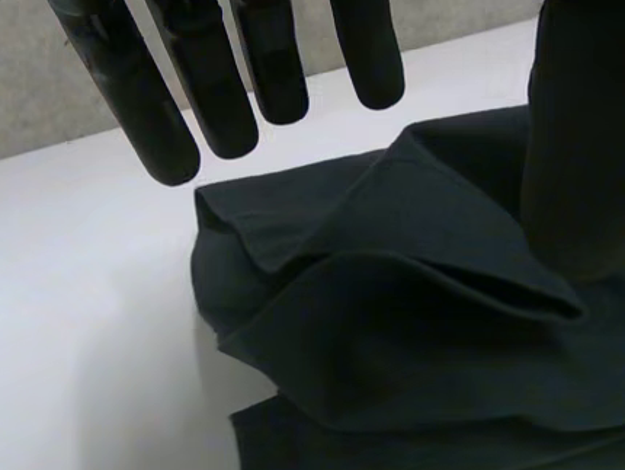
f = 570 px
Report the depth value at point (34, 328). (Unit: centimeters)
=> The camera is 32.1 cm from point (34, 328).
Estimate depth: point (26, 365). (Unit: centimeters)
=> Roughly 29.1 cm.
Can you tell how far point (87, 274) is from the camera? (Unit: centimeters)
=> Estimated at 36.4 cm.
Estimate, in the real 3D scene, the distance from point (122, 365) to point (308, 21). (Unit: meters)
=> Approximately 0.512 m.
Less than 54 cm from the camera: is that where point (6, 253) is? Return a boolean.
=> true
